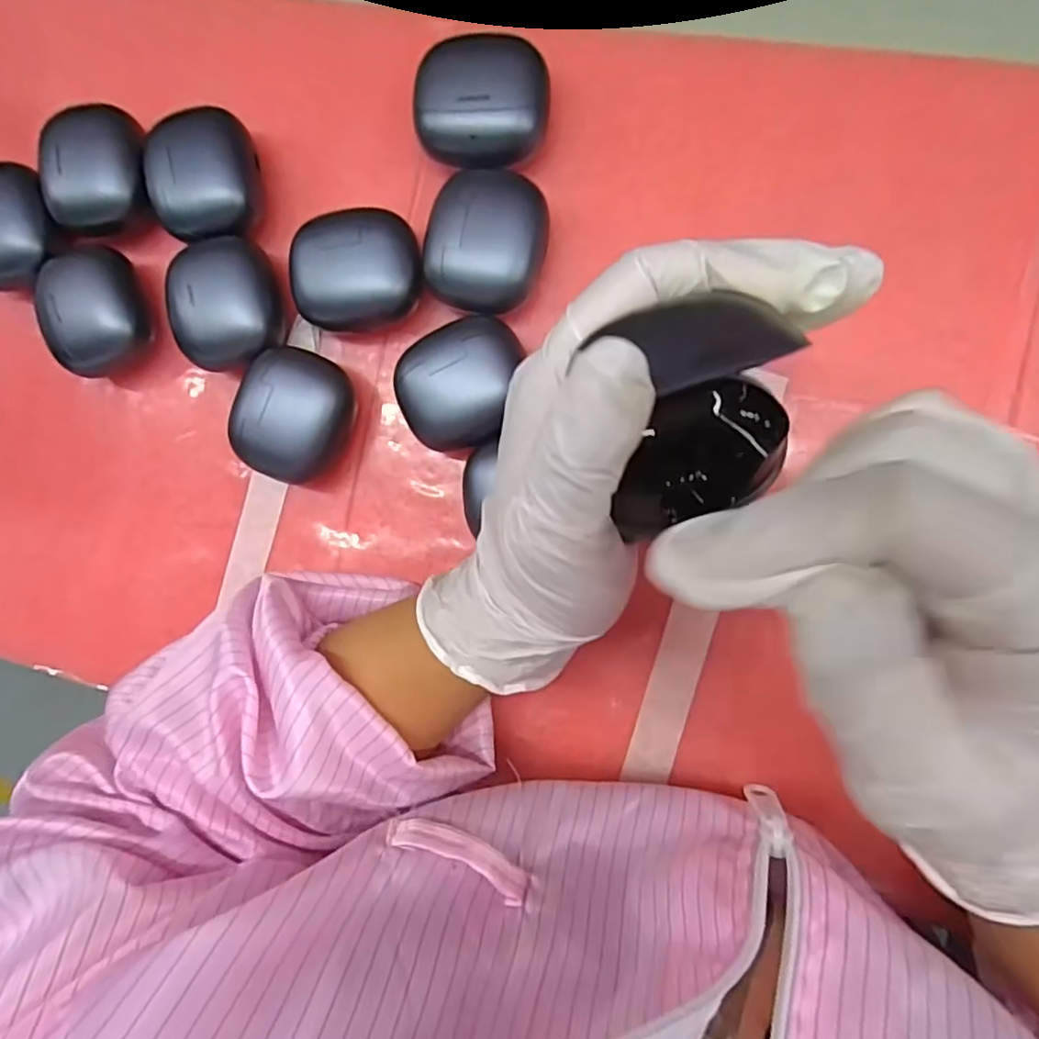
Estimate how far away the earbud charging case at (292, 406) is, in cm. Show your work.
Edges: (319, 355), (267, 476)
True size ≈ 5.9 cm
Apparent size = sqrt((319 - 267)^2 + (476 - 355)^2) = 132 px
Focal length ≈ 640 px
Distance = focal length * true size / apparent size = 640 * 5.9 / 132 = 28.6 cm
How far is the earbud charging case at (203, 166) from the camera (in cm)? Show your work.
Edges: (204, 106), (204, 239)
True size ≈ 6.1 cm
Apparent size = 239 - 106 = 133 px
Distance = focal length * true size / apparent size = 640 * 6.1 / 133 = 29.4 cm
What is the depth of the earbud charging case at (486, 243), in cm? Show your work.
Edges: (485, 170), (485, 314)
True size ≈ 6.1 cm
Apparent size = 314 - 170 = 144 px
Distance = focal length * true size / apparent size = 640 * 6.1 / 144 = 27.1 cm
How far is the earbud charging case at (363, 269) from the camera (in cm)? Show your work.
Edges: (288, 269), (421, 269)
True size ≈ 5.8 cm
Apparent size = 421 - 288 = 133 px
Distance = focal length * true size / apparent size = 640 * 5.8 / 133 = 27.9 cm
